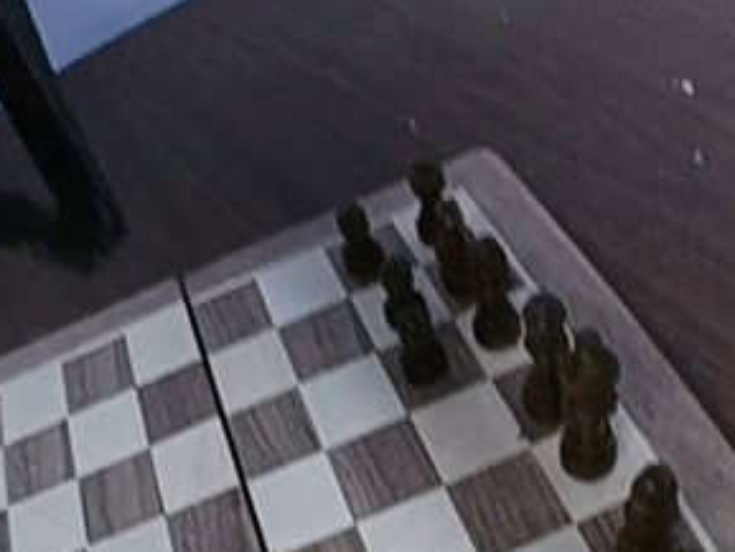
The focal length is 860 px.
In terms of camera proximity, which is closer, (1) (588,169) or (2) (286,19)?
(1) (588,169)

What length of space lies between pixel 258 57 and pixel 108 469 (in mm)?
312

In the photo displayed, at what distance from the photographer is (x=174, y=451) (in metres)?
0.292

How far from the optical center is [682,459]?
24.7 centimetres

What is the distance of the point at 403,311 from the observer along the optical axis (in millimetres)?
299

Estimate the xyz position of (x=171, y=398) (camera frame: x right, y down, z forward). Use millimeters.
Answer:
(-72, 45, 310)

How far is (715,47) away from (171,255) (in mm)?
306

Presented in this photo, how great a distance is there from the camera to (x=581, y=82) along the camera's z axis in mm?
431

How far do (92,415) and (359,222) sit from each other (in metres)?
0.124

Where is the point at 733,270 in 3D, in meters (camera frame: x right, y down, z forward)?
(0.146, -0.004, 0.324)

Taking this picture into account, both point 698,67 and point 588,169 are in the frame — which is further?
point 698,67

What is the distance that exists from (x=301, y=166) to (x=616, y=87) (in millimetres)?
167

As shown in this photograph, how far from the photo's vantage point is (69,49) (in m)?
0.623

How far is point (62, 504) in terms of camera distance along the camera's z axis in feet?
0.934

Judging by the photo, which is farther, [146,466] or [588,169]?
[588,169]

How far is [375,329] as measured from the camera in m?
0.311

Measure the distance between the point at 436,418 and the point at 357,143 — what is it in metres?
0.196

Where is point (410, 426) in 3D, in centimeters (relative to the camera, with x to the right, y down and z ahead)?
(1.4, 4.9, 27.9)

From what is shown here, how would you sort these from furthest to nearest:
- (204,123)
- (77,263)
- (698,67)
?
(204,123) → (698,67) → (77,263)

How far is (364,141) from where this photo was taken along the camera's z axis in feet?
1.434

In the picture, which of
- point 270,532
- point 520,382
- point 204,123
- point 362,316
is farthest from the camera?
point 204,123

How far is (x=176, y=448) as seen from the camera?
0.293m

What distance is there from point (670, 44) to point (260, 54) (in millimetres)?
247
